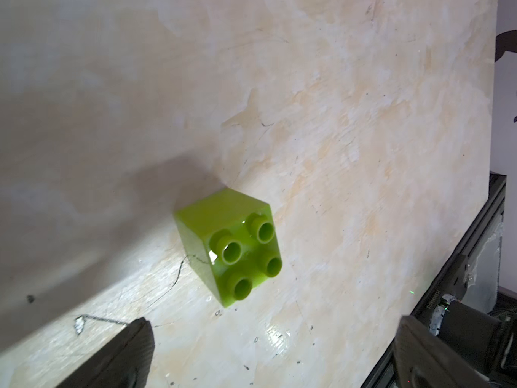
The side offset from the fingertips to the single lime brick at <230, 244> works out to 1.6 centimetres to the left.
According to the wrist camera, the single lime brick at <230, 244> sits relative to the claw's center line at 2.5 centimetres up.
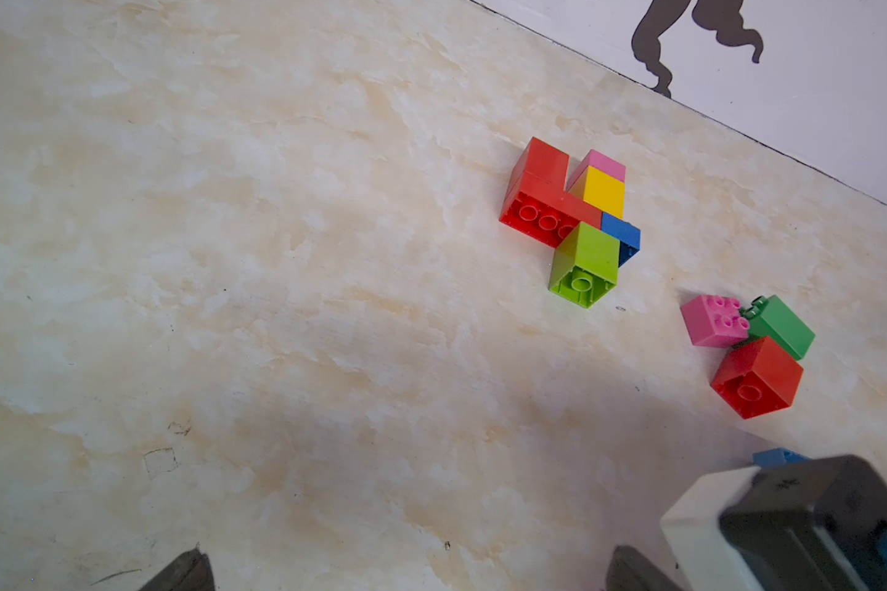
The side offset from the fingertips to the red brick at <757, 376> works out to 24.0 centimetres to the right.
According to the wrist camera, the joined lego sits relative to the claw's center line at 3.4 centimetres up.
